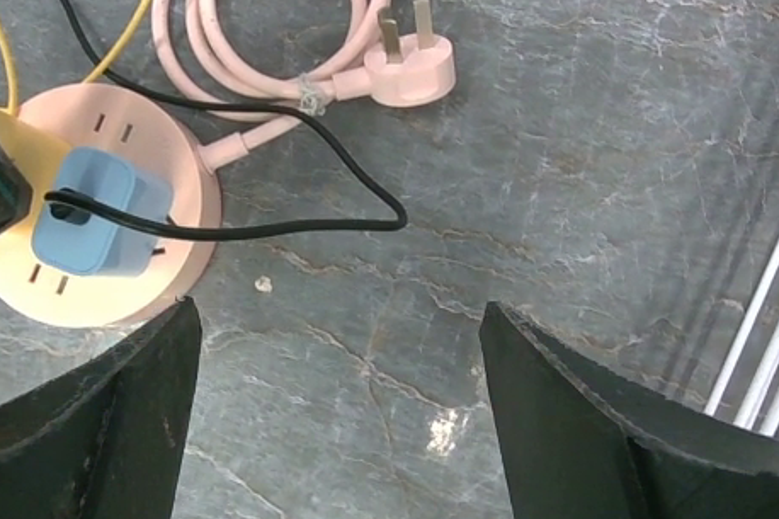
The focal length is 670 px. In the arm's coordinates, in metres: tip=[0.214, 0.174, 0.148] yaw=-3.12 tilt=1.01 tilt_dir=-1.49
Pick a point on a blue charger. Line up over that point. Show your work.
Blue charger: pixel (77, 242)
Spot straight below the gripper: (373, 319)
Offset right in the image ≈ -0.094 m
Offset up in the image ≈ 0.026 m
Image right, in the arm's axes = (cos(yaw), sin(yaw)) = (cos(-3.12), sin(-3.12)) = (-1.000, -0.022)
Image up, in the arm's axes = (-sin(yaw), cos(yaw)) = (0.022, -1.000)
Move = offset right · image right + offset up · image up = -0.094 · (-1.000, -0.022) + 0.026 · (0.022, -1.000) = (0.095, -0.024) m
Target = tip + move = (0.214, 0.174) + (0.095, -0.024) = (0.309, 0.150) m
Distance to move = √(0.095² + (-0.024)²) = 0.098 m
Lined up to begin with (within 0.02 m)? 0.098 ≥ 0.02, so no
